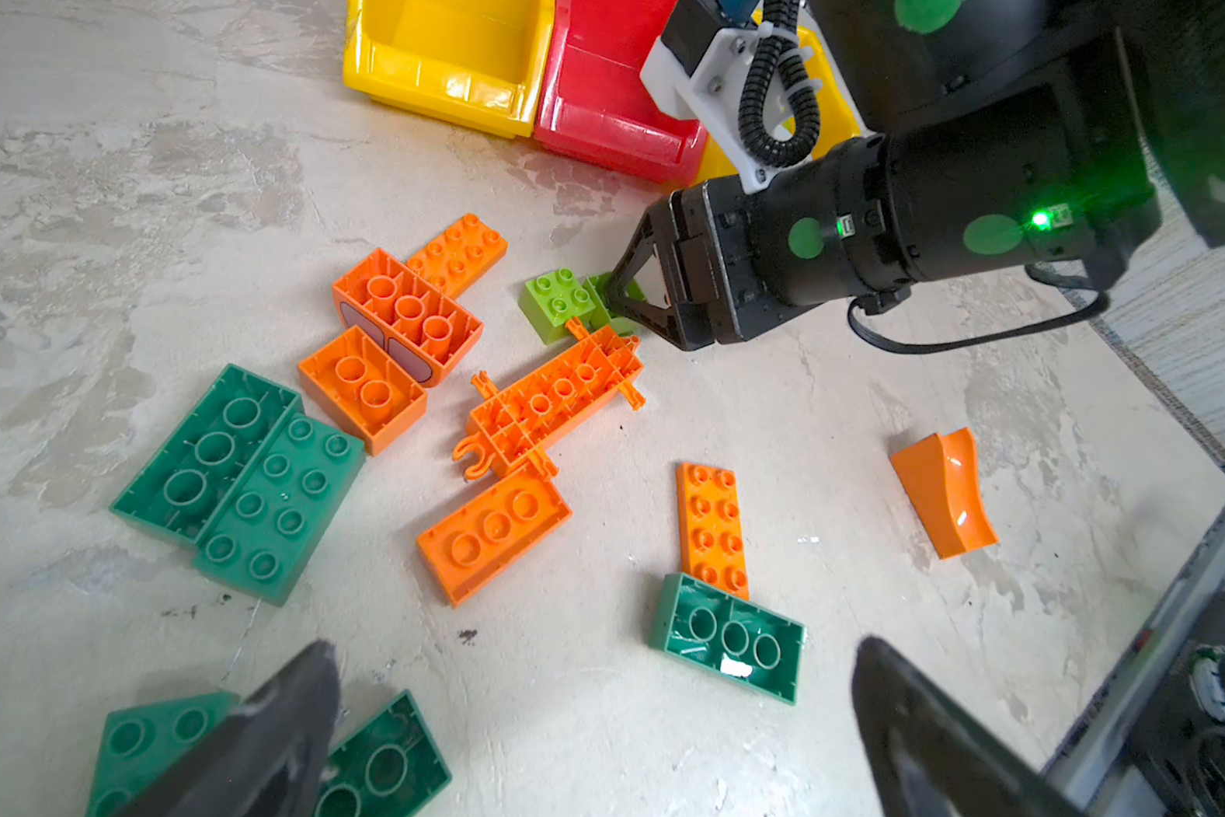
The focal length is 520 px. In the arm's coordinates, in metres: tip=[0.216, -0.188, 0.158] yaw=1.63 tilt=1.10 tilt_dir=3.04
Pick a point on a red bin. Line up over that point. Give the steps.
Red bin: pixel (600, 120)
Going straight down, the gripper lands at: (476, 714)
Offset right in the picture ≈ 0.039 m
Offset up in the picture ≈ 0.321 m
Picture right, in the arm's axes = (cos(yaw), sin(yaw)) = (cos(1.63), sin(1.63)) = (-0.059, 0.998)
Picture up, in the arm's axes = (-sin(yaw), cos(yaw)) = (-0.998, -0.059)
Move = offset right * picture right + offset up * picture up = 0.039 * (-0.059, 0.998) + 0.321 * (-0.998, -0.059) = (-0.323, 0.020) m
New position = tip + move = (0.216, -0.188) + (-0.323, 0.020) = (-0.107, -0.168) m
Distance to move = sqrt((-0.323)^2 + 0.020^2) = 0.324 m
Lined up before moving (within 0.02 m)? 0.324 >= 0.02, so no
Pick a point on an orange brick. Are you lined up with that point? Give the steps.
Orange brick: pixel (714, 561)
Going straight down, the gripper lands at: (476, 714)
Offset right in the picture ≈ 0.109 m
Offset up in the picture ≈ 0.061 m
Picture right, in the arm's axes = (cos(yaw), sin(yaw)) = (cos(1.63), sin(1.63)) = (-0.059, 0.998)
Picture up, in the arm's axes = (-sin(yaw), cos(yaw)) = (-0.998, -0.059)
Move = offset right * picture right + offset up * picture up = 0.109 * (-0.059, 0.998) + 0.061 * (-0.998, -0.059) = (-0.067, 0.105) m
New position = tip + move = (0.216, -0.188) + (-0.067, 0.105) = (0.149, -0.083) m
Distance to move = sqrt((-0.067)^2 + 0.105^2) = 0.125 m
Lined up (within 0.02 m)? 0.125 >= 0.02, so no
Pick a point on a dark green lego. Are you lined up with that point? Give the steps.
Dark green lego: pixel (714, 629)
Going straight down, the gripper lands at: (476, 714)
Offset right in the picture ≈ 0.097 m
Offset up in the picture ≈ 0.029 m
Picture right, in the arm's axes = (cos(yaw), sin(yaw)) = (cos(1.63), sin(1.63)) = (-0.059, 0.998)
Picture up, in the arm's axes = (-sin(yaw), cos(yaw)) = (-0.998, -0.059)
Move = offset right * picture right + offset up * picture up = 0.097 * (-0.059, 0.998) + 0.029 * (-0.998, -0.059) = (-0.035, 0.095) m
New position = tip + move = (0.216, -0.188) + (-0.035, 0.095) = (0.181, -0.093) m
Distance to move = sqrt((-0.035)^2 + 0.095^2) = 0.101 m
Lined up (within 0.02 m)? 0.101 >= 0.02, so no
